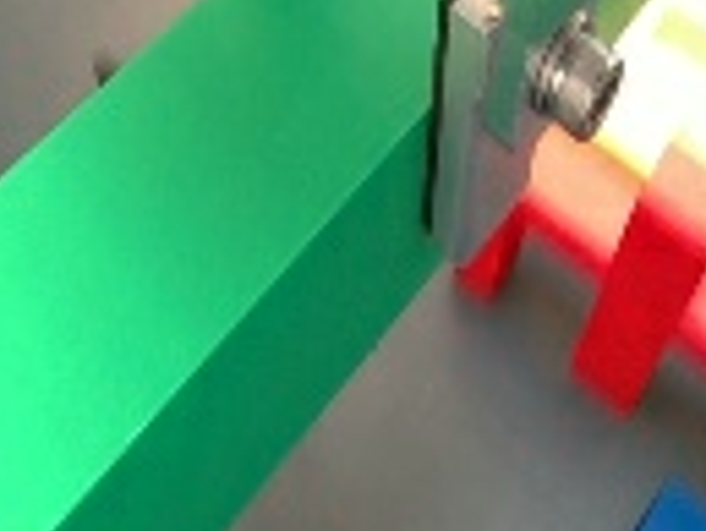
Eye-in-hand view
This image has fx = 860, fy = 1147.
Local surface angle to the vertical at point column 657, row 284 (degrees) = 1
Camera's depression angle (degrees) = 56
